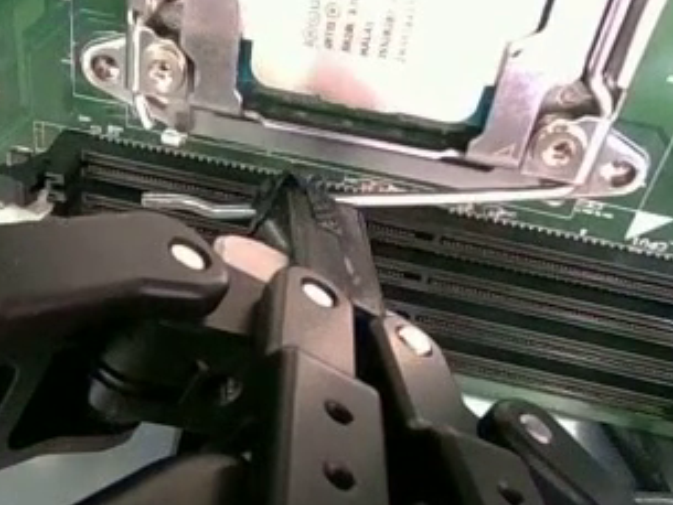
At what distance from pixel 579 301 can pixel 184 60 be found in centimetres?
9.0

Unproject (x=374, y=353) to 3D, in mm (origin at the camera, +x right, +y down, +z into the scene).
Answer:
(5, 15, 126)

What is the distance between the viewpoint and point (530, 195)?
0.164 metres

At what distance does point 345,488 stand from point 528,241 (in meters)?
0.096

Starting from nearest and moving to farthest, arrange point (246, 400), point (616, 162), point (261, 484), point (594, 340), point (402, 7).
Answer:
1. point (261, 484)
2. point (246, 400)
3. point (402, 7)
4. point (616, 162)
5. point (594, 340)

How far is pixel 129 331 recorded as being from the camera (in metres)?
0.108

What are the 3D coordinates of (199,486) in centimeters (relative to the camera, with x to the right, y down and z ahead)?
(-1.4, 2.3, 8.5)

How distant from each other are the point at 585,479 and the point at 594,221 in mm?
62

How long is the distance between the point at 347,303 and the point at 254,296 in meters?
0.014

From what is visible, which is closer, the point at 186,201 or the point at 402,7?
the point at 402,7

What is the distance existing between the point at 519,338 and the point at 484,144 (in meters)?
0.051

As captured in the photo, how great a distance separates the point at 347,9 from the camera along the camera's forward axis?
14.1 cm

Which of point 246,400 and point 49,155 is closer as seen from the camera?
point 246,400

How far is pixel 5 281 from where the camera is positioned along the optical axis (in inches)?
3.56

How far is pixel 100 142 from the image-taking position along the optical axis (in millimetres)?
171

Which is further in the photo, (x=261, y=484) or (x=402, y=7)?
(x=402, y=7)

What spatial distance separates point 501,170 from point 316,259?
1.75 inches

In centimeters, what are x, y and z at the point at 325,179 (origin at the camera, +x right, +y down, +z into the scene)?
(-0.2, -1.4, 17.1)

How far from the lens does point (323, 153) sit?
0.166 meters

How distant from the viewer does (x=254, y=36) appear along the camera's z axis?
146mm

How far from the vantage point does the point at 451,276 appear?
0.179m

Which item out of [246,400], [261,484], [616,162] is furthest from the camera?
[616,162]

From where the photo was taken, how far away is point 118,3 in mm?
154
